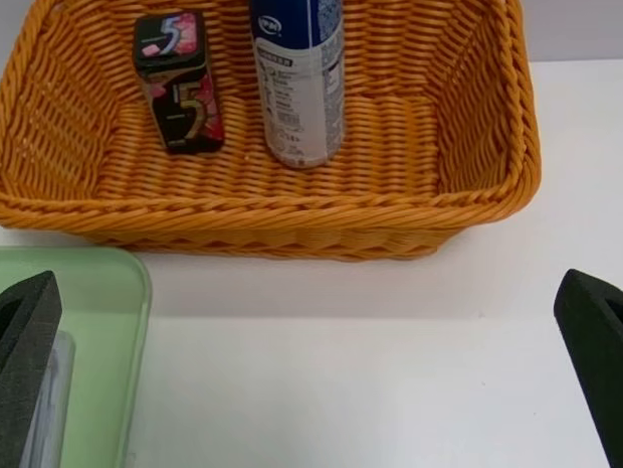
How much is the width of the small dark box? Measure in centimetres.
4.0
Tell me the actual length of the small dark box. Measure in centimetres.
8.7
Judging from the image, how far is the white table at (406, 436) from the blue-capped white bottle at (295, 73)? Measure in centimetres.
20.1
